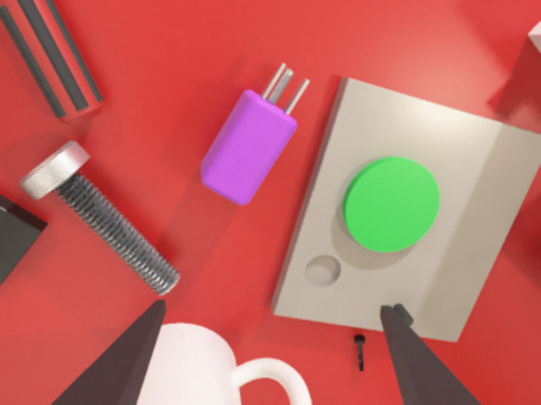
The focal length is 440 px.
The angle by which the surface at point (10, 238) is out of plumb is 90°.
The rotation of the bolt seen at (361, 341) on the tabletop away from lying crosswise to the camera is 83°.
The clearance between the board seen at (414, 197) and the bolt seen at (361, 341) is 0.4 inches.
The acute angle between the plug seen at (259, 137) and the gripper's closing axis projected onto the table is 58°.
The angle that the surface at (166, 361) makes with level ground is 90°.
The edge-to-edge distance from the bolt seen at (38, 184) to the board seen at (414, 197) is 2.2 inches.
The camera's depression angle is 68°.
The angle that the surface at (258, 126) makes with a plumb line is 90°.
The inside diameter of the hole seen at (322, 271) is 0.8 inches.
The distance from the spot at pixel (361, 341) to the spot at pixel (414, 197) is 3.8 inches.
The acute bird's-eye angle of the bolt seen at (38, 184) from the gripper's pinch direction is 53°.
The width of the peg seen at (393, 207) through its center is 2.0 inches.
